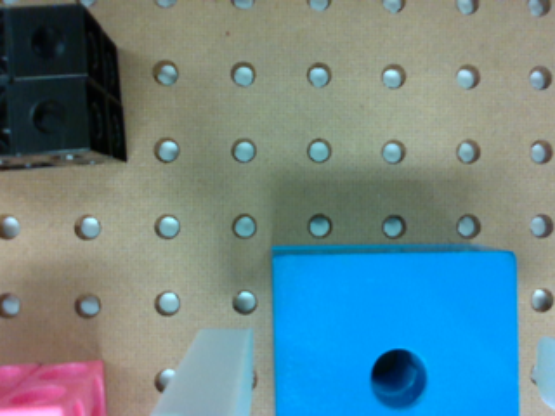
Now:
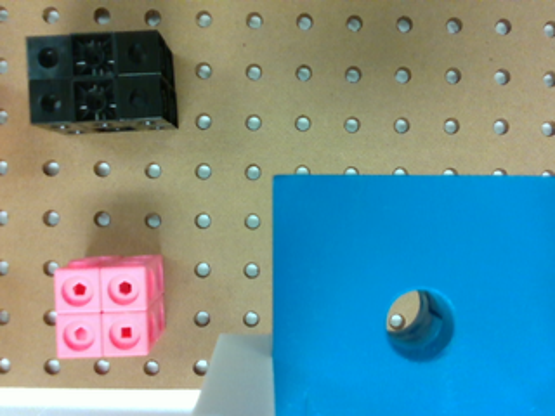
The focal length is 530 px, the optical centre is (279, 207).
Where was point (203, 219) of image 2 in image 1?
[168, 300]
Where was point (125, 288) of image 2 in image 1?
out of view
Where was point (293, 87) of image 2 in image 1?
[304, 96]
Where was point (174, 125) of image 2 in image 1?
[118, 158]
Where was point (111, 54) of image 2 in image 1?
[4, 45]
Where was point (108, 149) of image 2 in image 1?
[16, 196]
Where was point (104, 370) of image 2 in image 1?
out of view
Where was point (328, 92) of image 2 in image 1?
[357, 104]
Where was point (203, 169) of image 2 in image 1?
[168, 223]
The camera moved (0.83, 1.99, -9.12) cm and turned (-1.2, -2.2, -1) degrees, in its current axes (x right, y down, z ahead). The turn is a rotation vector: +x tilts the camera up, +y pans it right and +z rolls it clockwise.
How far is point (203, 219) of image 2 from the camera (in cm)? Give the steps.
Same point in image 1: (168, 300)
Lens distortion: small
Without the rotation = (168, 300) rotated by (1.2, 2.2, 1) degrees = (188, 286)
Disparity in y = 286 - 219 = 67 px
Pixels from centre = 286 - 207 = 79 px
Depth = (focal length · move down - pixels from centre · move ahead) / disparity = (530 · 1.99 - 79 · (-9.12)) / 67 = (1054.7 - (-720.48)) / 67 = 1775.18 / 67 = 26.5 cm
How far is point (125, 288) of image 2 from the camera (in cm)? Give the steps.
Same point in image 1: out of view, so can't triangulate
Estimated depth ≈ 23.2 cm
